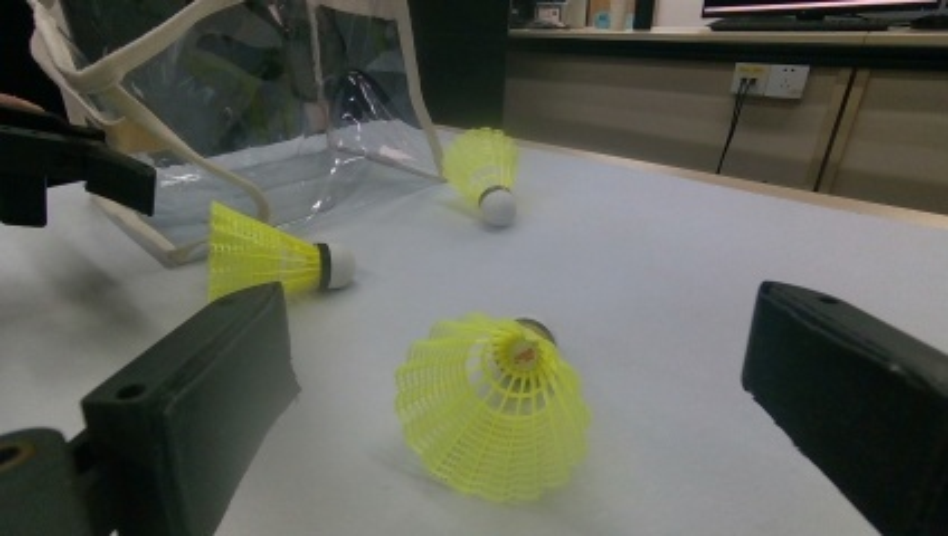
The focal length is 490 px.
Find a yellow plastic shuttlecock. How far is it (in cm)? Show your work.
Pixel: (258, 255)
Edge pixels: (211, 251), (347, 251)
Apparent size = 347 - 211 = 136 px
True size ≈ 7.2 cm
Distance = focal length · true size / apparent size = 490 · 7.2 / 136 = 25.9 cm
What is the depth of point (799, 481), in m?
0.164
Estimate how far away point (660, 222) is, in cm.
36.6
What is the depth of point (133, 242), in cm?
35.3
